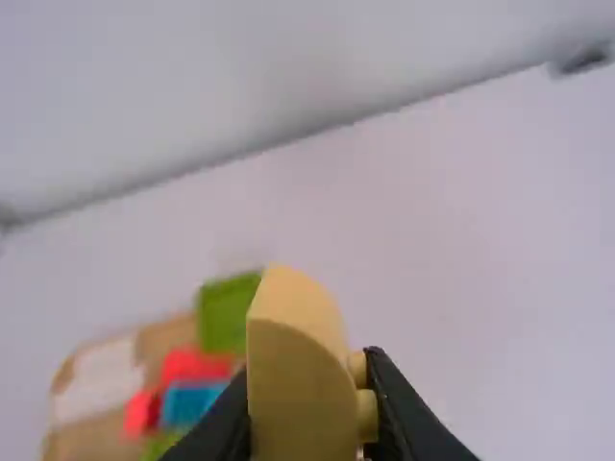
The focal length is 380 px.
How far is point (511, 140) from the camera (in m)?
0.399
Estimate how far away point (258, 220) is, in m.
0.425
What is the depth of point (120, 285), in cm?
42.5
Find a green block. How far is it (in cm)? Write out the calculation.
Pixel: (226, 315)
Edges: (214, 353), (231, 277)
Span in pixels = √((231 - 214)² + (353 - 277)²) = 78 px
Physical span ≈ 6.7 cm
Depth = focal length · physical span / span in pixels = 380 · 6.7 / 78 = 32.6 cm
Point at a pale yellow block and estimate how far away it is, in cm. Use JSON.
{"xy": [303, 385], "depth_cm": 6.9}
